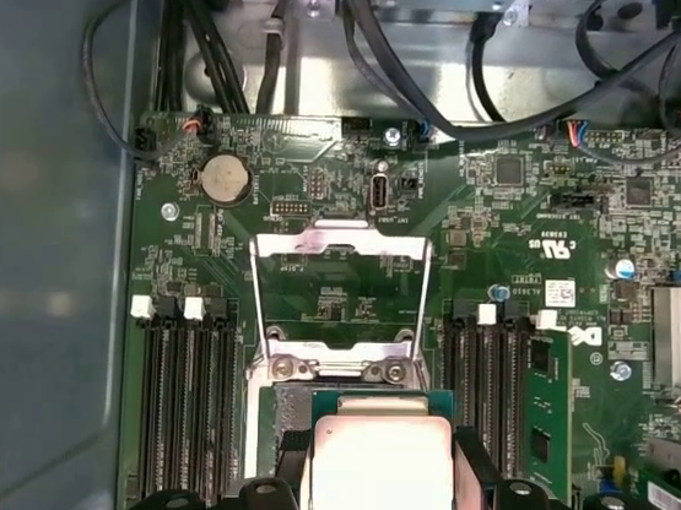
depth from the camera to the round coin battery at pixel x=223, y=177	0.205 m
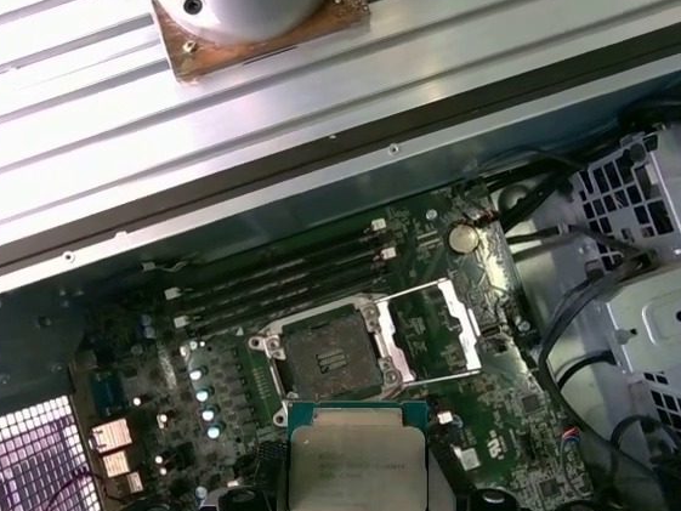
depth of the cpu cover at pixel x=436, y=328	0.336 m
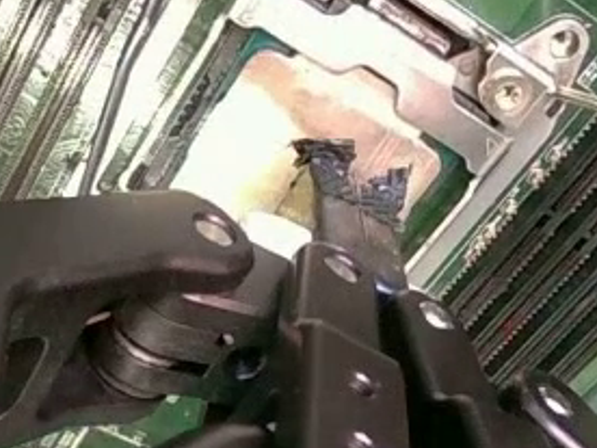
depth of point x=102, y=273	0.094 m
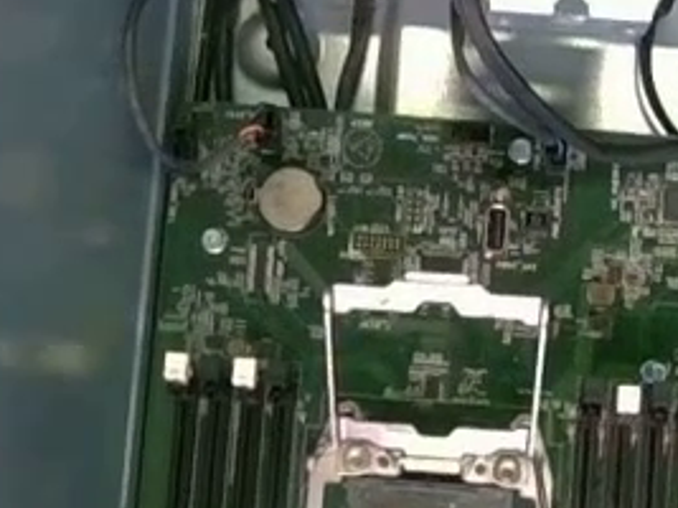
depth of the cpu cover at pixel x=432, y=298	0.313 m
